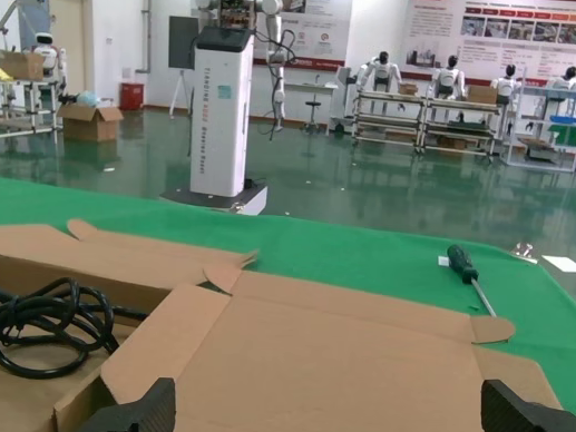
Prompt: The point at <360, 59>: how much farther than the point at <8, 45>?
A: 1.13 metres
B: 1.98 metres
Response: A

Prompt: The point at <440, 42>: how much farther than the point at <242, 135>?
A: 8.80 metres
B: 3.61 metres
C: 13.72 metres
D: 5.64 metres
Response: B

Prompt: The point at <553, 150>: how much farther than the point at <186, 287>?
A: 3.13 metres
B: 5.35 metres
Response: B

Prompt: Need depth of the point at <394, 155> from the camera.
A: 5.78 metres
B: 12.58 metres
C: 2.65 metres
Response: A

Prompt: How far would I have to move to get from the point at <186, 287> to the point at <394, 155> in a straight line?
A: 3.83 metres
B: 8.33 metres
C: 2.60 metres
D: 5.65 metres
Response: D

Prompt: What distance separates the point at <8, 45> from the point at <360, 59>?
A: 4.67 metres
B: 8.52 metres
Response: A

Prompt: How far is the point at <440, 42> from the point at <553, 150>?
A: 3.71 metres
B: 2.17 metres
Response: B

